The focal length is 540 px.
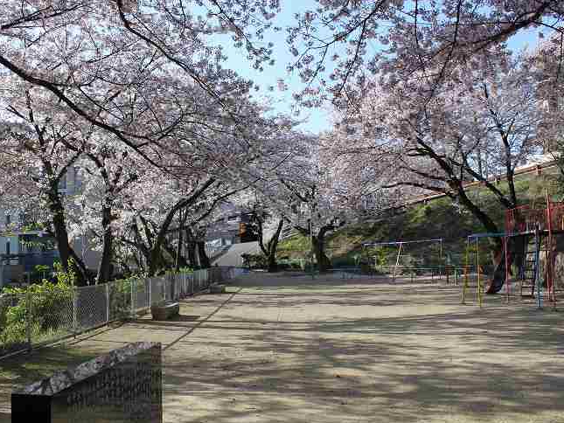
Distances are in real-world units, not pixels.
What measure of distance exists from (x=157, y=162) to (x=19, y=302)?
3.59 m

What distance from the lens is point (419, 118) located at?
1657cm

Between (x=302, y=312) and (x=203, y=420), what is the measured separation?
10118 millimetres

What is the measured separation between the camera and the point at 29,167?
12384 millimetres

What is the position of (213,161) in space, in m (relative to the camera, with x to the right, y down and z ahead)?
(-1.37, -1.01, 10.77)

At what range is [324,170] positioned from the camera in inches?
1060

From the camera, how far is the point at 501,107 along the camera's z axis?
19791 mm

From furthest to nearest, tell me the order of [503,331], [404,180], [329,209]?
[329,209], [404,180], [503,331]

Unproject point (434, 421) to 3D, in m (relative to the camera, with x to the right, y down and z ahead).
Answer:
(1.43, 1.98, 5.11)

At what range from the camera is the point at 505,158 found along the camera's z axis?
65.6 ft

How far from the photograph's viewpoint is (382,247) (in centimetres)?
4073

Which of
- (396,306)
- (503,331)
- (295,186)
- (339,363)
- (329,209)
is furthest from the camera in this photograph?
(329,209)

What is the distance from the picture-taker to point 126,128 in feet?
33.3

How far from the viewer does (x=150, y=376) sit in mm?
4181

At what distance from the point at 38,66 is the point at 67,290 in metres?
4.28

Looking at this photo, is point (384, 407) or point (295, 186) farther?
point (295, 186)

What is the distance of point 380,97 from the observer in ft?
61.9

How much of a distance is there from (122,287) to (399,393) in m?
9.22

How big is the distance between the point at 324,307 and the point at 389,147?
6.64 metres

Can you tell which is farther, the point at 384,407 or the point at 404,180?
the point at 404,180

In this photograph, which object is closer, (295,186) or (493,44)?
(493,44)

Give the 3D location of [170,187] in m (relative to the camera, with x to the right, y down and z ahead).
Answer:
(-4.22, -0.91, 20.17)

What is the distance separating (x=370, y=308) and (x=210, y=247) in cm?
4792
